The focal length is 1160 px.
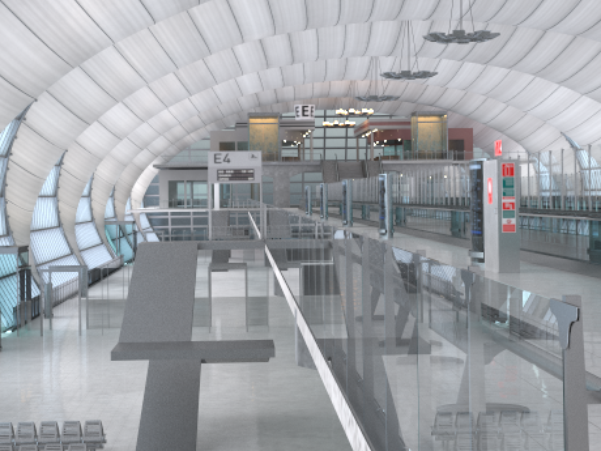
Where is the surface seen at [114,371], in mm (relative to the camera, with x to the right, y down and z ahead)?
(-6701, 5258, 41956)

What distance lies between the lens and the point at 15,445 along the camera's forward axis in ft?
91.7

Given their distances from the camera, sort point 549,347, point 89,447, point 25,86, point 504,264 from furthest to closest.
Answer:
1. point 25,86
2. point 89,447
3. point 504,264
4. point 549,347

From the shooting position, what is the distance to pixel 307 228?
11219mm

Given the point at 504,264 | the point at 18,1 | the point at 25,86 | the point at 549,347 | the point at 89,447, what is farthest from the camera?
the point at 25,86

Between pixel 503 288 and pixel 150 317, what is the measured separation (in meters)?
25.8

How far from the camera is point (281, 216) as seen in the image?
18466mm

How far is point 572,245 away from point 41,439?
14867mm

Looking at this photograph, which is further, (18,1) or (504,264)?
(18,1)

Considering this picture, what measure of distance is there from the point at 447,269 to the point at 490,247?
15.6 meters

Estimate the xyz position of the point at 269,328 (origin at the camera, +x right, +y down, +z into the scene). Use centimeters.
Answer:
(-144, 485, 5483)

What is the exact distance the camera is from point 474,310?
3.20m

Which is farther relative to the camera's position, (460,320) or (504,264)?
(504,264)

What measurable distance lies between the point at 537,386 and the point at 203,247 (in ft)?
98.8

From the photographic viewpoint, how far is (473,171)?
20.3 m

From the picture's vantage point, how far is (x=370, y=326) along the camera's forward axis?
19.1ft

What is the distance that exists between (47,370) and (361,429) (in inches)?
1482

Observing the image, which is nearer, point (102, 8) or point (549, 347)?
point (549, 347)

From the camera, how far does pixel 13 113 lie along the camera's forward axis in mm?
49491

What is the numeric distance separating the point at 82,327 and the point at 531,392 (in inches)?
2039

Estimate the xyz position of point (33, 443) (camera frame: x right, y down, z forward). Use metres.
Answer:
(-6.39, 5.21, 27.95)

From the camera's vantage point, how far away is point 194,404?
30011 millimetres

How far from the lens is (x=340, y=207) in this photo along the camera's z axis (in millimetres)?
62674
